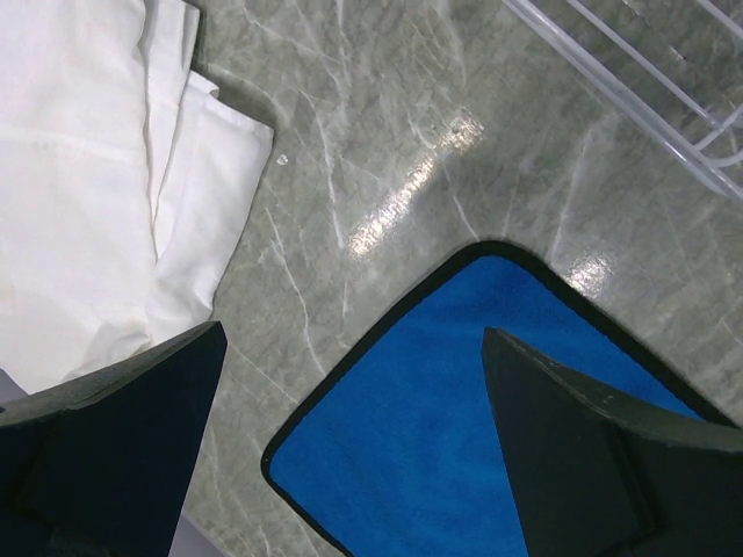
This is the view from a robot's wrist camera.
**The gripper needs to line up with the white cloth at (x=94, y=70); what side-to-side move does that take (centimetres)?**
Maybe 16.4 centimetres to the left.

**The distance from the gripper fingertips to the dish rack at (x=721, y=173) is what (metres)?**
It's 0.205 metres.

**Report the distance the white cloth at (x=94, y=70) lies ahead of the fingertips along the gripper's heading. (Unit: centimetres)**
Roughly 19.0 centimetres.

